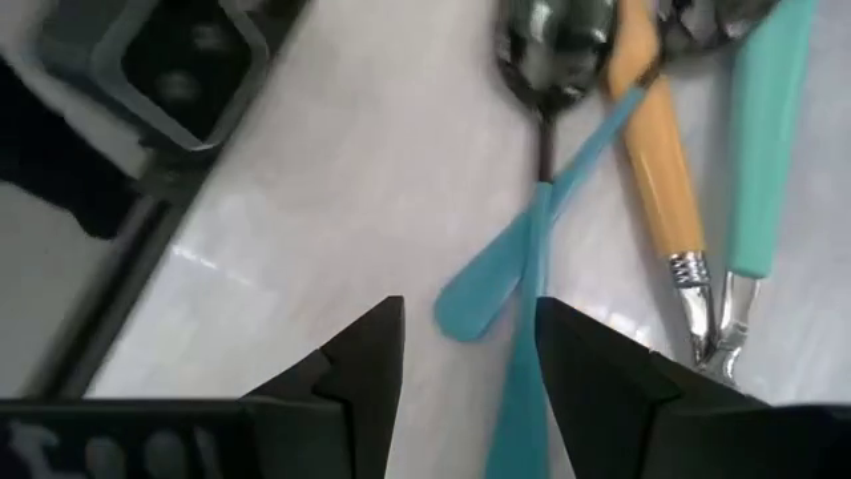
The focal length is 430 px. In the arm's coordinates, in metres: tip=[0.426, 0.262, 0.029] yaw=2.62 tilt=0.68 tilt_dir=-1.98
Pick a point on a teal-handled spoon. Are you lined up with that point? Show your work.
Teal-handled spoon: pixel (540, 228)
Where the gripper would land if it went straight down: (471, 324)
Offset right in the image ≈ 0.022 m
Offset up in the image ≈ 0.029 m
Image right, in the arm's axes = (cos(yaw), sin(yaw)) = (cos(2.62), sin(2.62)) = (-0.867, 0.498)
Image up, in the arm's axes = (-sin(yaw), cos(yaw)) = (-0.498, -0.867)
Move = offset right × image right + offset up × image up = 0.022 × (-0.867, 0.498) + 0.029 × (-0.498, -0.867) = (-0.034, -0.014) m
Target = tip + move = (0.426, 0.262) + (-0.034, -0.014) = (0.392, 0.248) m
Length of the move = √((-0.034)² + (-0.014)²) = 0.037 m
Lined up (within 0.02 m)? 0.037 ≥ 0.02, so no
